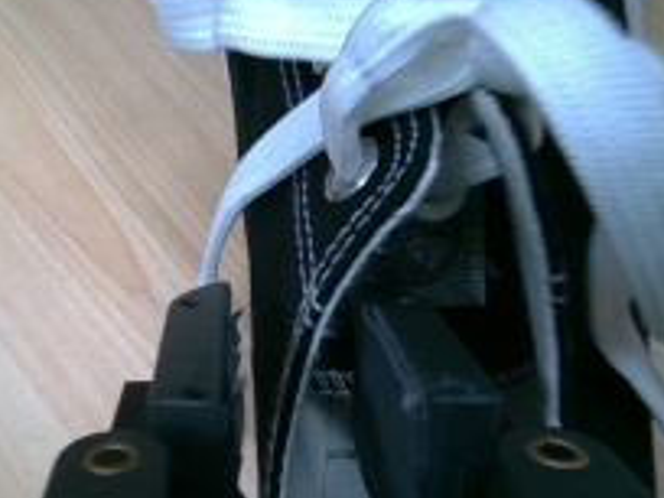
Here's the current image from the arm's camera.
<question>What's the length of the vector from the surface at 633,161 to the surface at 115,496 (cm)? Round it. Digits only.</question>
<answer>6</answer>
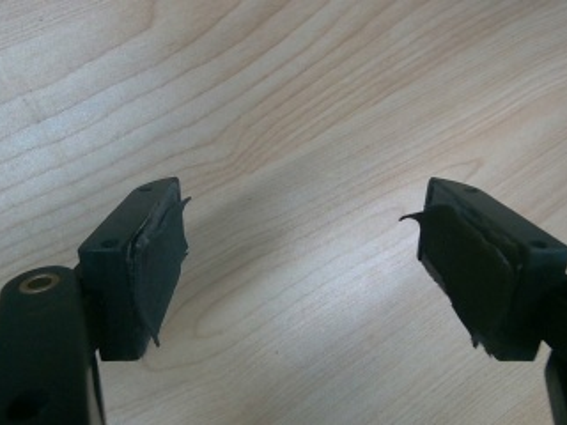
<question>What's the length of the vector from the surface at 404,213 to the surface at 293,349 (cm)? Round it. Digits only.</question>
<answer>8</answer>
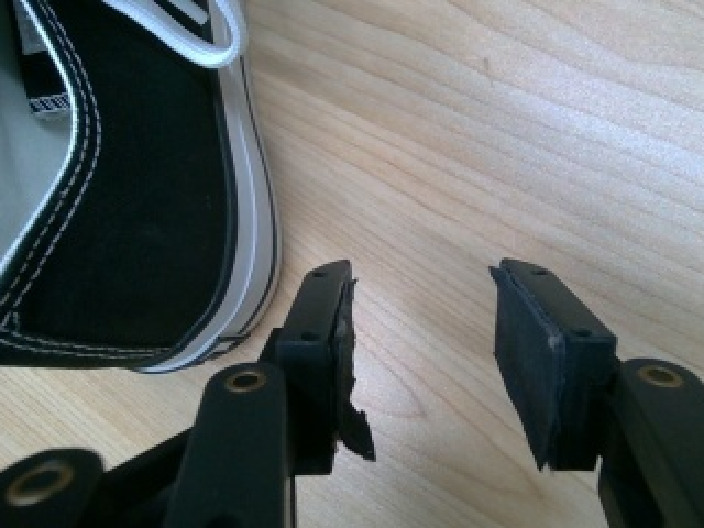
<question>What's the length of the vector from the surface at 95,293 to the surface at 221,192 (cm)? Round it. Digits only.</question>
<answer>4</answer>
